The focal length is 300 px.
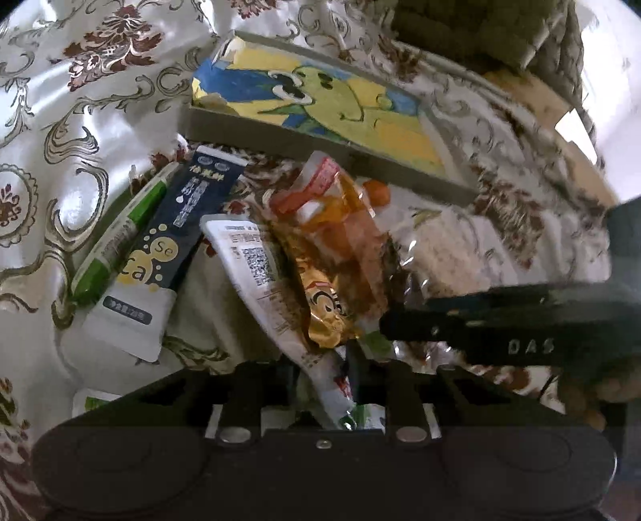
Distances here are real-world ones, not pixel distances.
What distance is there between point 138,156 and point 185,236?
3.87 inches

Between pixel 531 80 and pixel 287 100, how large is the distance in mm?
580

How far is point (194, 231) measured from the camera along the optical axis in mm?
169

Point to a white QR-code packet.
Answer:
(256, 273)

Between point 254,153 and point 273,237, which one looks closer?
point 273,237

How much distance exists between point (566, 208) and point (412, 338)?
0.467m

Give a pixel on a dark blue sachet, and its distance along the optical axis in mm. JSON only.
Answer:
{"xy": [188, 224], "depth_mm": 169}

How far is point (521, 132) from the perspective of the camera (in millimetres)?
440

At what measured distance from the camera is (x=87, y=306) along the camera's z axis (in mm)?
115

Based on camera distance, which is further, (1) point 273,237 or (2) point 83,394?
(1) point 273,237

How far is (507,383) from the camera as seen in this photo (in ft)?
0.766

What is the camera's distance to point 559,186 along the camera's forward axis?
393 millimetres

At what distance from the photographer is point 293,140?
0.255 metres

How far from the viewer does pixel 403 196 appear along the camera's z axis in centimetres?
31.6

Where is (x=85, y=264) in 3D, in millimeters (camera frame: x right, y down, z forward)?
(-125, -7, 120)

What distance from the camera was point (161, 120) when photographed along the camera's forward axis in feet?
0.751

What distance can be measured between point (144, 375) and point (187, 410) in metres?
0.078

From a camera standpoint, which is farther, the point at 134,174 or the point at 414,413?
the point at 134,174

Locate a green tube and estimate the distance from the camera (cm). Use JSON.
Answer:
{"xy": [116, 244], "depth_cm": 13.7}

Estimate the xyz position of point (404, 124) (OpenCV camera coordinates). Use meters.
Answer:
(0.128, -0.243, 0.424)
